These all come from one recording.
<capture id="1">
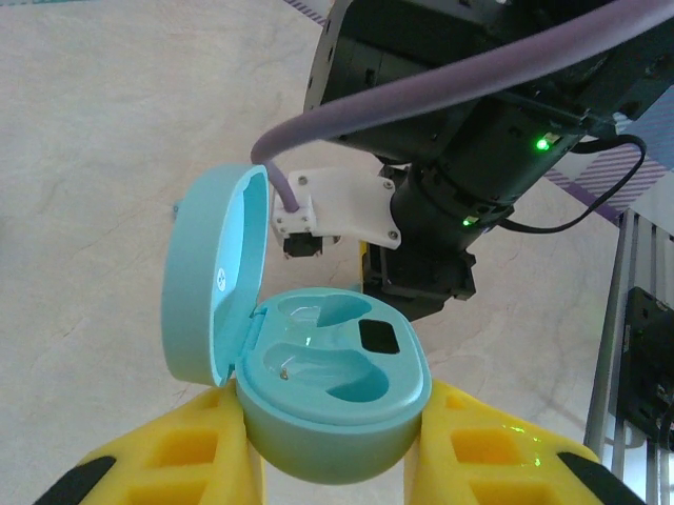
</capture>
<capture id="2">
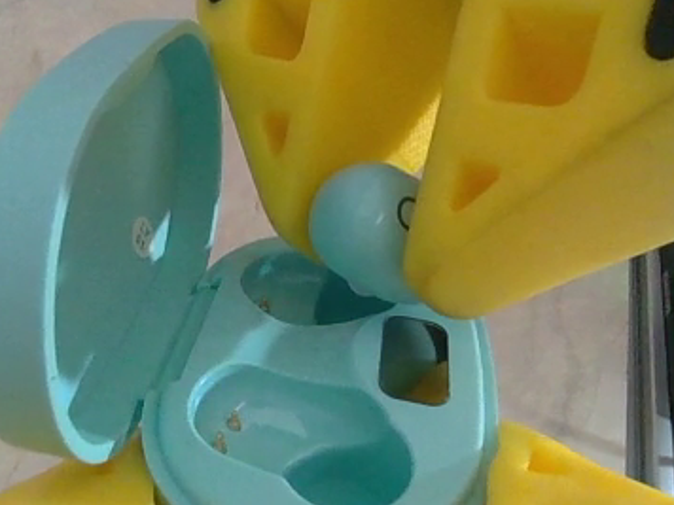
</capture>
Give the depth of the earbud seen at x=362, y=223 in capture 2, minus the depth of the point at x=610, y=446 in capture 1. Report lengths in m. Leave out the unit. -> -0.254
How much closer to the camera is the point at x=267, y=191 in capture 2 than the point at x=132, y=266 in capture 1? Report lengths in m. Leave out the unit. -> 0.203
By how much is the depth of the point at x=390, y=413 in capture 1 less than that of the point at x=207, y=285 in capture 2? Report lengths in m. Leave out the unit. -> 0.032
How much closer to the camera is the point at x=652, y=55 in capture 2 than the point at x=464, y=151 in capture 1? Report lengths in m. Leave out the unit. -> 0.132
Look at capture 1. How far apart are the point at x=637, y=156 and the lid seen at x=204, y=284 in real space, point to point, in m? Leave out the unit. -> 0.738
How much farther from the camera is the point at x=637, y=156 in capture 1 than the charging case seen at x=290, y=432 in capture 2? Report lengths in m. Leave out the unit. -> 0.524
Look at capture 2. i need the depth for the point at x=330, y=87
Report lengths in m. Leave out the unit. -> 0.088
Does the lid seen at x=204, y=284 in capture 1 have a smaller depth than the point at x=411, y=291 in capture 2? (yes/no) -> Yes.
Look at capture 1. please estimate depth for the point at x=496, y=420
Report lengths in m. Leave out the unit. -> 0.069
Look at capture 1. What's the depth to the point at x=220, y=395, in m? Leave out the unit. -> 0.079
